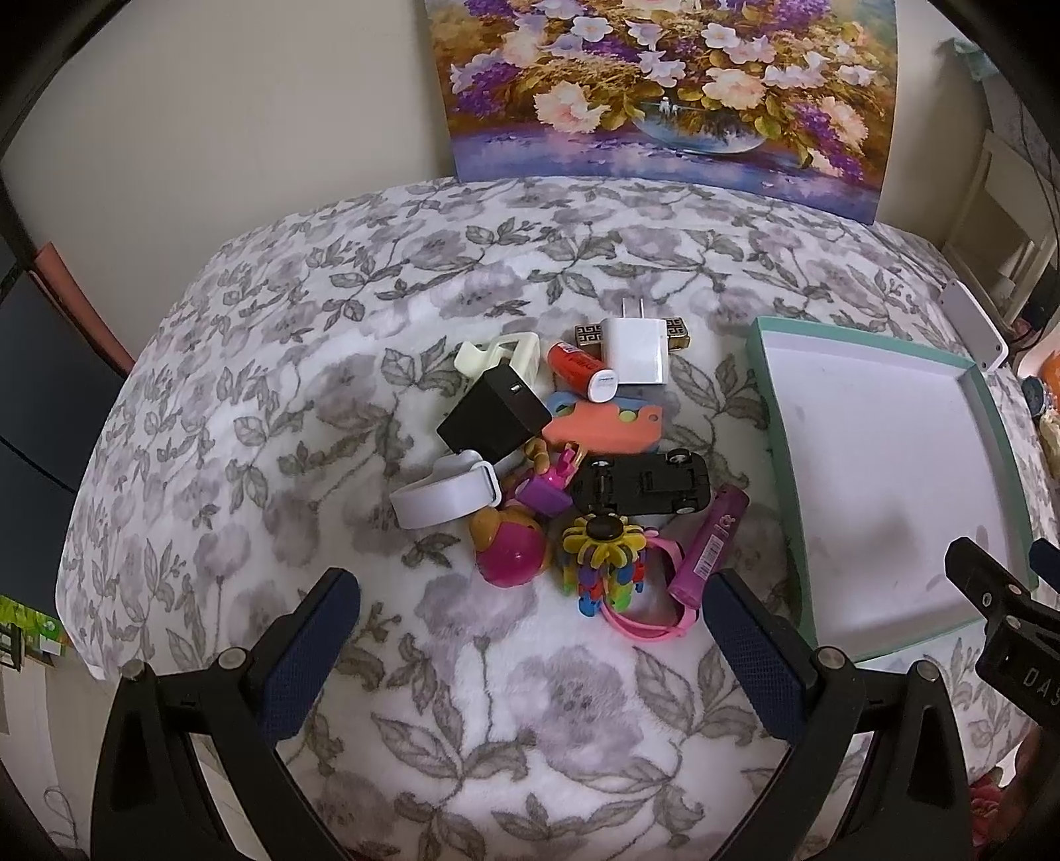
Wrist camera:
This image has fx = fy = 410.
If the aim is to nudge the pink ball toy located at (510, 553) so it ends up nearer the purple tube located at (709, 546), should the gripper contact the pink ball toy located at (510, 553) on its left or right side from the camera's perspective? Left
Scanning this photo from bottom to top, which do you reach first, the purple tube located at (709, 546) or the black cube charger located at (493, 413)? The purple tube
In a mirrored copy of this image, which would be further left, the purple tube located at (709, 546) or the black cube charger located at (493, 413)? The purple tube
